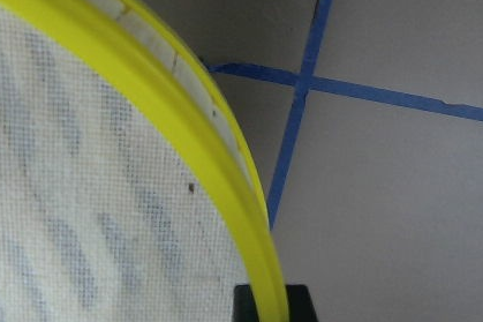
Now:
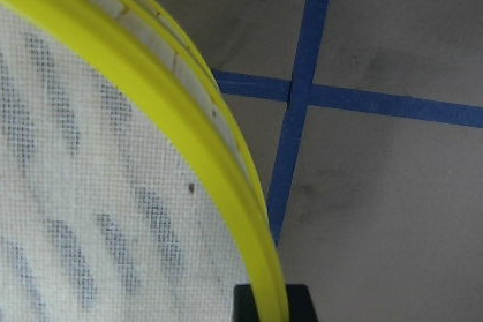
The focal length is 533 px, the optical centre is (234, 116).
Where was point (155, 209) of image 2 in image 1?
moved
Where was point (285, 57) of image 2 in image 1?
out of view
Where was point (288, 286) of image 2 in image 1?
on the gripper
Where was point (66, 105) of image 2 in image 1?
moved
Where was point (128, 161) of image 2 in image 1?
moved
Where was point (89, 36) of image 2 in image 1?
moved
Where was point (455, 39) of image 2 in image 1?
out of view
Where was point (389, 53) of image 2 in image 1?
out of view
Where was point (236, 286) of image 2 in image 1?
on the gripper
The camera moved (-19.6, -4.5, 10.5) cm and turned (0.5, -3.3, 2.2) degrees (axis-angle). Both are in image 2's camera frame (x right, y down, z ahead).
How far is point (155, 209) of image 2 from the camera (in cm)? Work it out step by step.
In image 1: it moved, so can't triangulate
Estimated depth ≈ 20.0 cm
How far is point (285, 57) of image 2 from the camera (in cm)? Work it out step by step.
In image 1: out of view, so can't triangulate
Estimated depth ≈ 23.8 cm
